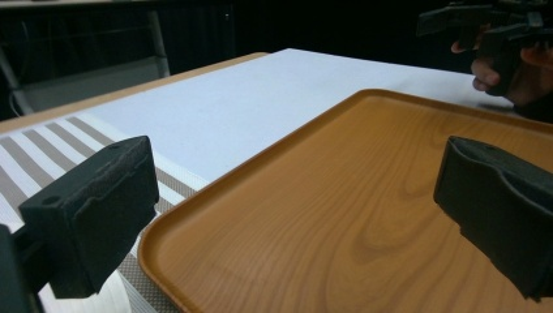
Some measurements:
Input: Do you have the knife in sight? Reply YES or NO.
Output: NO
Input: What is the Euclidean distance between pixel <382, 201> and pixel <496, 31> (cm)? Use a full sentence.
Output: The distance separating pixel <382, 201> and pixel <496, 31> is roughly 19.4 centimetres.
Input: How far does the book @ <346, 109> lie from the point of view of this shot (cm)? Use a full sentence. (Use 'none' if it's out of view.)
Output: none
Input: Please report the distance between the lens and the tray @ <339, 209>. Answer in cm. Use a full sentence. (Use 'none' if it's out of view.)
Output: The estimated depth of the tray @ <339, 209> from the camera is 21.5 centimetres.
